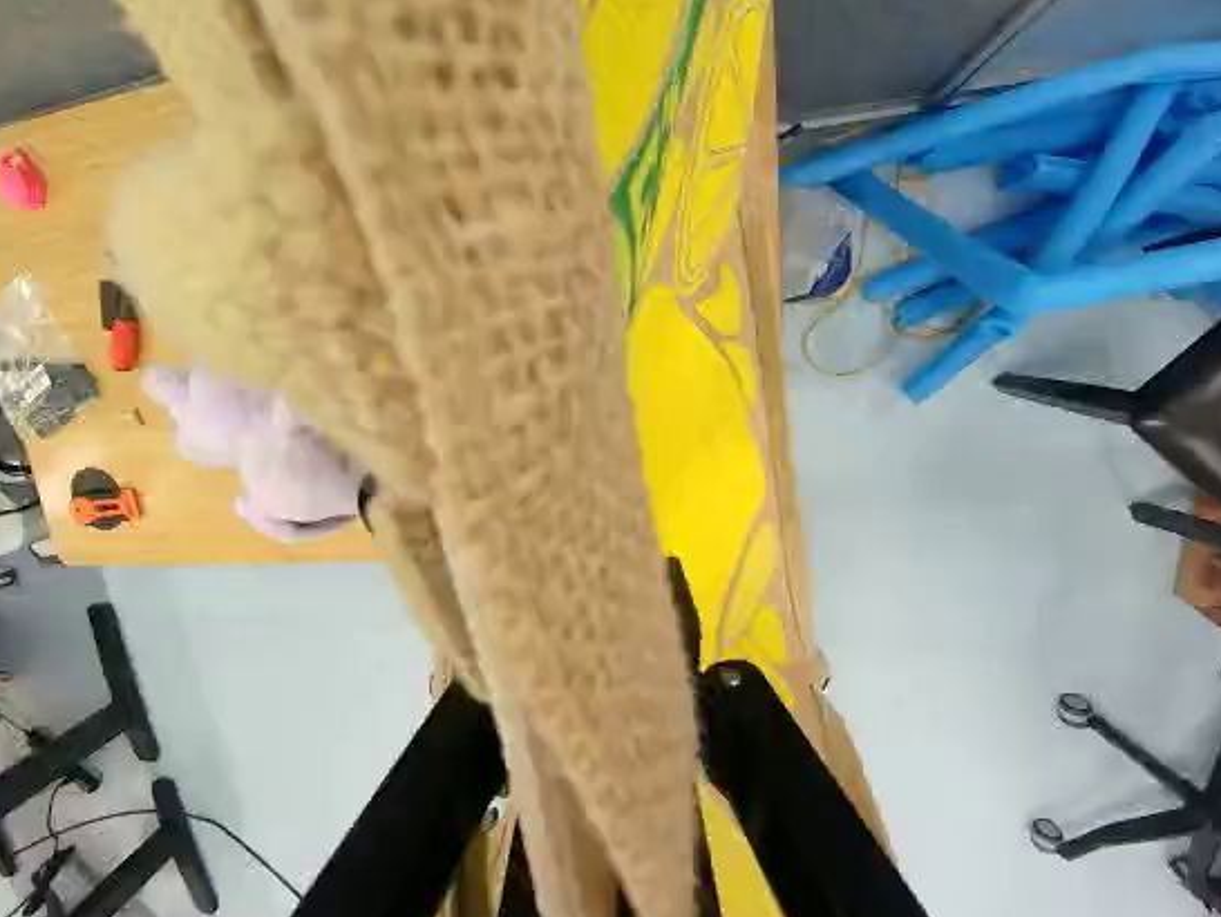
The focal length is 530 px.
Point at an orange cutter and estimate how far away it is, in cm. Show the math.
Position in the image: (103, 502)
Edges: (103, 531), (109, 473)
Size in pixels = sqrt((109 - 103)^2 + (531 - 473)^2) = 58 px
Physical size ≈ 8.6 cm
Depth = focal length * physical size / size in pixels = 530 * 8.6 / 58 = 78.6 cm
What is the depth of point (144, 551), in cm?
76.6
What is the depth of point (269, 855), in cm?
186.1
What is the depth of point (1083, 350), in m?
1.152
